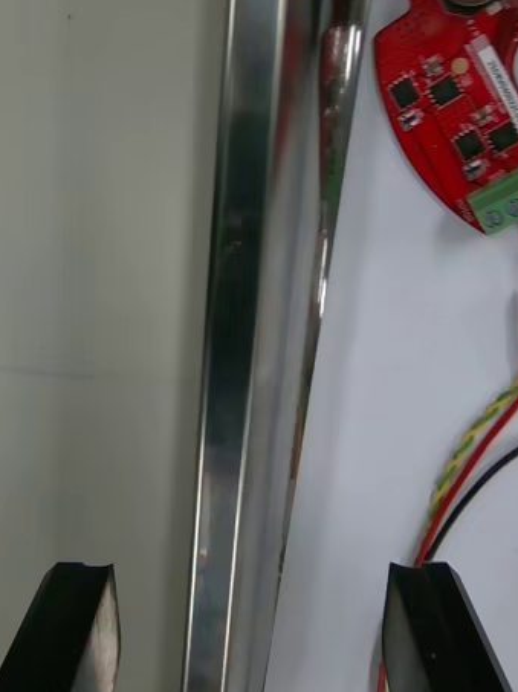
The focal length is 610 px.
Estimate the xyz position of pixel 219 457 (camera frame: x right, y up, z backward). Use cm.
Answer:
(-0.9, -2.4, -13.6)

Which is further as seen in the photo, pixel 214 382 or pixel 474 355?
pixel 474 355

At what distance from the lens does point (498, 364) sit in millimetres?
154

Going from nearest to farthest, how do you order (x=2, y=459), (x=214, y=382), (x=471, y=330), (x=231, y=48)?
(x=231, y=48) < (x=214, y=382) < (x=471, y=330) < (x=2, y=459)

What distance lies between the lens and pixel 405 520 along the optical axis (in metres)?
0.17

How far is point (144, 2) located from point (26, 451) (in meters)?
0.12

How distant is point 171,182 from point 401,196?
56mm

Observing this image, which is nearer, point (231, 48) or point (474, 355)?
point (231, 48)

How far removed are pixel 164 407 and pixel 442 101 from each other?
0.10 metres

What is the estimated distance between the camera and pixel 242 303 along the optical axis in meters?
0.12

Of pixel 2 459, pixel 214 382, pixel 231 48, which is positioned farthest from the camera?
pixel 2 459

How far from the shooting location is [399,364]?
15.6 centimetres

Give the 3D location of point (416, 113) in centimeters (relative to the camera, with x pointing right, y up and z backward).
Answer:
(3.6, 5.3, -13.4)

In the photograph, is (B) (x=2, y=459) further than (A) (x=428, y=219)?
Yes

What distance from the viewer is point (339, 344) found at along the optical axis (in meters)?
0.16

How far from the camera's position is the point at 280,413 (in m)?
0.15

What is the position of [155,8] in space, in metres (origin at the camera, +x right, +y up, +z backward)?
(-0.024, 0.079, -0.133)

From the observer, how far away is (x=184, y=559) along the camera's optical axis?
182 mm

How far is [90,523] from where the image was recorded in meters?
0.18

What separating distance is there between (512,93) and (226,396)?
0.09 meters

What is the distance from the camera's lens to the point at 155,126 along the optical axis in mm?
142

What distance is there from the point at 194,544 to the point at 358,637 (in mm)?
72
